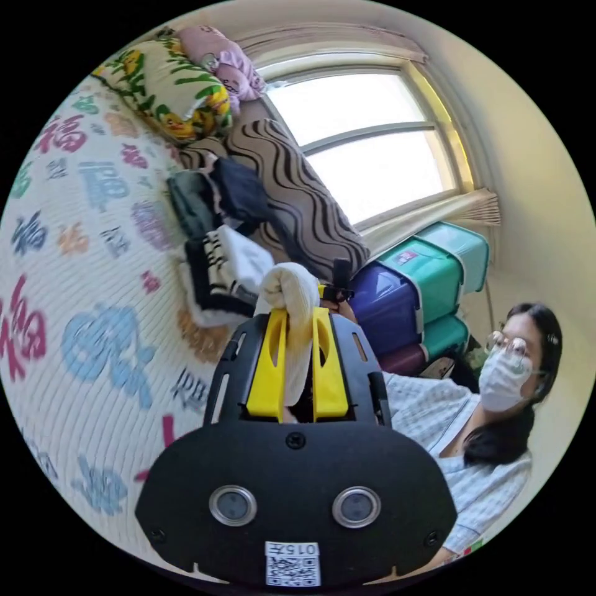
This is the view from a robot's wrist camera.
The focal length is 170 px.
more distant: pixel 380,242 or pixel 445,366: pixel 380,242
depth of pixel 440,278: 0.96m
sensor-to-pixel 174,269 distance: 0.50m
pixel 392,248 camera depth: 1.38m
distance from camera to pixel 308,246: 1.22m
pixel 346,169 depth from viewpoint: 1.50m
